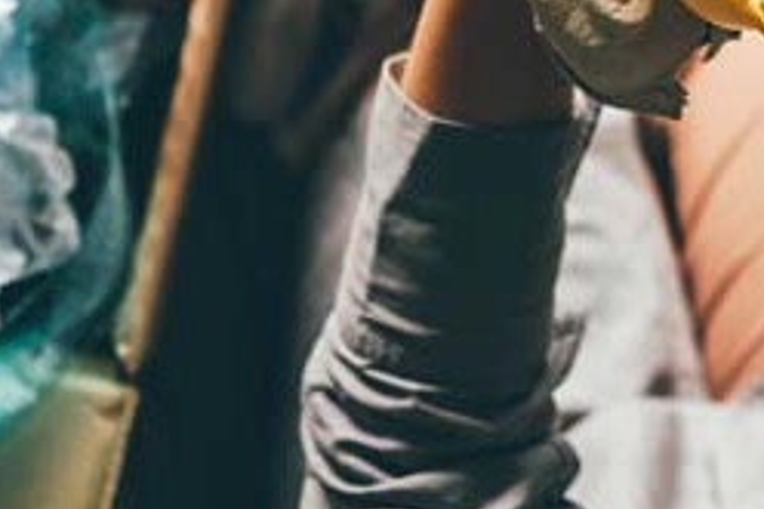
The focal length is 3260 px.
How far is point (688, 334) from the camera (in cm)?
140.5
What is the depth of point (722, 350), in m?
1.418
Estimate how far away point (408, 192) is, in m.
1.146
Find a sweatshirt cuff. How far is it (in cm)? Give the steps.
Pixel: (457, 245)
Opposite edges: (435, 384), (479, 128)
Apparent span = √((479 − 435)² + (384 − 128)²) = 260 px
Real span ≈ 9.1 cm
Distance = focal length × real span / apparent span = 3260 × 9.1 / 260 = 114.1 cm
